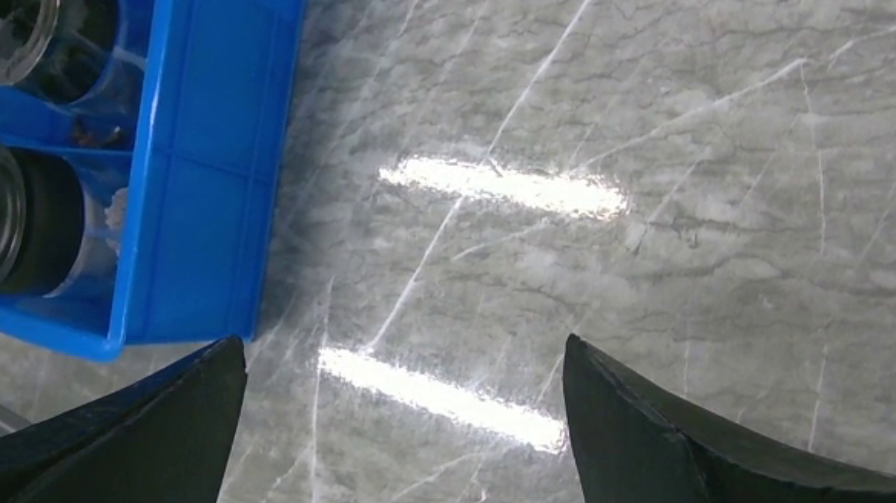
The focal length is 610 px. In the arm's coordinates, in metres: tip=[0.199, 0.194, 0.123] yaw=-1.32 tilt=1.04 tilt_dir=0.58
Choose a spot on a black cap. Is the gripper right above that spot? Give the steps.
Black cap: pixel (22, 250)
Spot straight below the gripper: (544, 342)
Gap right in the picture ≈ -0.167 m
Gap up in the picture ≈ 0.036 m
Picture right, in the arm's axes = (cos(yaw), sin(yaw)) = (cos(-1.32), sin(-1.32)) = (0.248, -0.969)
Picture up, in the arm's axes = (-sin(yaw), cos(yaw)) = (0.969, 0.248)
Move = gap right × picture right + gap up × picture up = -0.167 × (0.248, -0.969) + 0.036 × (0.969, 0.248) = (-0.007, 0.171) m
New position = tip + move = (0.199, 0.194) + (-0.007, 0.171) = (0.192, 0.365) m
Length of the move = √((-0.007)² + 0.171²) = 0.171 m
Lined up (within 0.02 m)? 0.171 ≥ 0.02, so no
